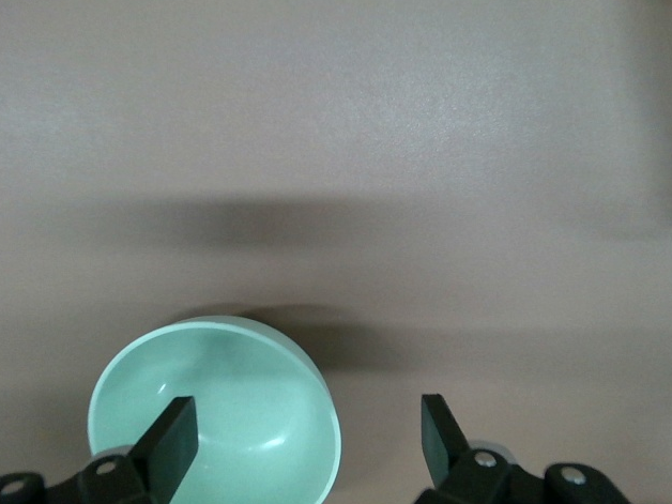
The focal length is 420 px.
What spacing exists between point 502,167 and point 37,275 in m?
0.286

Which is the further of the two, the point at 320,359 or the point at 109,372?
the point at 320,359

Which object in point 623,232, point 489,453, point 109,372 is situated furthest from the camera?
point 623,232

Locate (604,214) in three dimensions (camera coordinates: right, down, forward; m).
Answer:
(0.151, -0.021, 0.231)

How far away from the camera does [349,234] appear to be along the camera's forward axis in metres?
0.241

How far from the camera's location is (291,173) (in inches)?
9.29

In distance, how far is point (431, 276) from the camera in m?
0.244

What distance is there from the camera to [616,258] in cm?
23.6

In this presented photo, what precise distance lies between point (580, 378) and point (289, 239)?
197mm

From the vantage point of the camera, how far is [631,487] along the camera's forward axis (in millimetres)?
264

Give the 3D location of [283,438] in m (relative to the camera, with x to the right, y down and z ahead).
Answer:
(-0.034, 0.119, 0.263)

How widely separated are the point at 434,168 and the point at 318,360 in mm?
135

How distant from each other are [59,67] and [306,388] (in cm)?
23.3

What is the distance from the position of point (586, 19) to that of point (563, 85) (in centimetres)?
3.3

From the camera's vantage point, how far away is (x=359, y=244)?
242 mm

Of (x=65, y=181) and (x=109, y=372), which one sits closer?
(x=109, y=372)

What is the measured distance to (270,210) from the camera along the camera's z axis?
9.49 inches

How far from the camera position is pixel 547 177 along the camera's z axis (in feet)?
0.750

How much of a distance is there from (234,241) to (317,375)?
92 millimetres

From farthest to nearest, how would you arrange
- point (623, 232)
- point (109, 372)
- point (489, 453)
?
point (623, 232)
point (109, 372)
point (489, 453)

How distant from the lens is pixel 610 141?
0.223 meters

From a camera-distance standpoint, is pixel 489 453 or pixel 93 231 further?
pixel 93 231

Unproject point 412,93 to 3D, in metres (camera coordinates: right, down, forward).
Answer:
(0.041, -0.086, 0.224)
